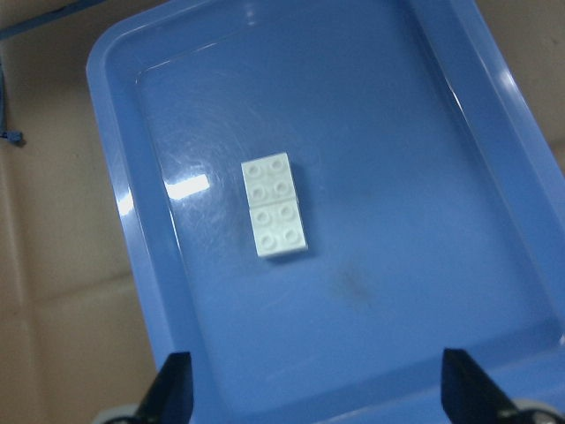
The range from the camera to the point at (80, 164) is 317 mm.
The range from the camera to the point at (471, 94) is 268 mm.
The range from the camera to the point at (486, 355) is 248 mm.
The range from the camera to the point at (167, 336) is 251 mm.
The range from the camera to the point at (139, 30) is 298 mm.
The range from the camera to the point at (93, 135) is 321 mm.
